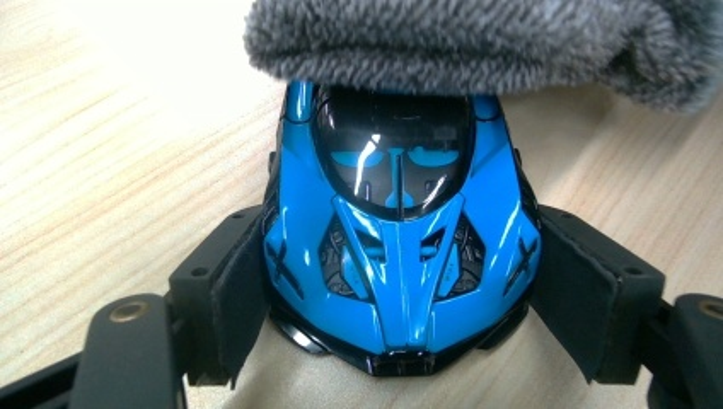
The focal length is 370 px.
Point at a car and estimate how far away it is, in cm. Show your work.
Pixel: (399, 217)
Opposite edges: (260, 222), (538, 243)
Apparent size = √((538 - 260)² + (243 - 222)²) = 279 px
True size ≈ 6.0 cm
Depth = focal length × true size / apparent size = 370 × 6.0 / 279 = 8.0 cm
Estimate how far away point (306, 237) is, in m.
0.077
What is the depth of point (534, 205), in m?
0.083
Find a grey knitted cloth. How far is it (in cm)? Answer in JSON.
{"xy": [415, 46], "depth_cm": 8.3}
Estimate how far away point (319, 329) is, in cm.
7.5
